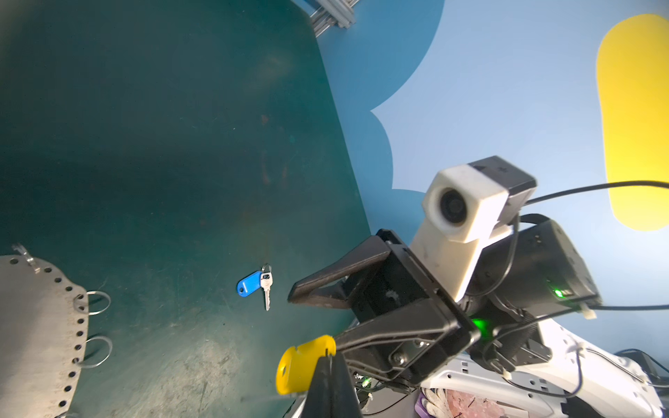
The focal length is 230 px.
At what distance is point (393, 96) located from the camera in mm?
616

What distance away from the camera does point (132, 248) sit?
23.5cm

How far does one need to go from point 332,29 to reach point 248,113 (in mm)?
446

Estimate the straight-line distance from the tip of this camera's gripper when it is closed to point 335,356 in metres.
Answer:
0.005

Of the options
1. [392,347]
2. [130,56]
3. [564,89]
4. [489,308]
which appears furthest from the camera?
[564,89]

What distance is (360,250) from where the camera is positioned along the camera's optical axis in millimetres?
173

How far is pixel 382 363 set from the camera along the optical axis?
0.155 meters

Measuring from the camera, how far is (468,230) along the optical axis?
0.122 metres

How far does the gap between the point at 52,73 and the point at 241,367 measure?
1.116ft

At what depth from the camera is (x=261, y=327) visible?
340mm

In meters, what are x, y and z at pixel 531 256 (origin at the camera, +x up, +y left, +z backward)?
(-0.016, -0.153, -0.177)

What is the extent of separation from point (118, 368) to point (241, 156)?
275 millimetres

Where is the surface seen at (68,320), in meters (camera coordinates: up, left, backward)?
(-0.066, 0.215, -0.192)

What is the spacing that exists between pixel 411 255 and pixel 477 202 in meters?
0.077

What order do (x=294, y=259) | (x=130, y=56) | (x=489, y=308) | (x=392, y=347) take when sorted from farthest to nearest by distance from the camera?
(x=294, y=259)
(x=130, y=56)
(x=489, y=308)
(x=392, y=347)

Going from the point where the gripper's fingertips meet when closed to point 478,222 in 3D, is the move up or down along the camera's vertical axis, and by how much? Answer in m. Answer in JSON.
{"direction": "up", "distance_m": 0.056}

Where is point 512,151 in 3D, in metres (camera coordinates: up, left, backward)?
(0.171, -0.412, -0.527)

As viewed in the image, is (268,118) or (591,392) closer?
(591,392)

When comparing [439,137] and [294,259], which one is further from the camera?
[439,137]

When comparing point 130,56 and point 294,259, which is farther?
point 294,259

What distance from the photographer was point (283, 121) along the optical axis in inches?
17.86

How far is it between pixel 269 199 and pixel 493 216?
331mm

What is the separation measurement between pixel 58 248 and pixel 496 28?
2.495 ft

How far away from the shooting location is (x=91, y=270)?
0.685 feet

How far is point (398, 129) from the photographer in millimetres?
631

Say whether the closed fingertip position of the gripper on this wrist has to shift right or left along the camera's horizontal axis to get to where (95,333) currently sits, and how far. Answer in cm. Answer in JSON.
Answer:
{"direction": "left", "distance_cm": 20.3}

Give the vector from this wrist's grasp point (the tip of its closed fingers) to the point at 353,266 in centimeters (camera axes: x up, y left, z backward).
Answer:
(2.9, -1.8, -6.8)
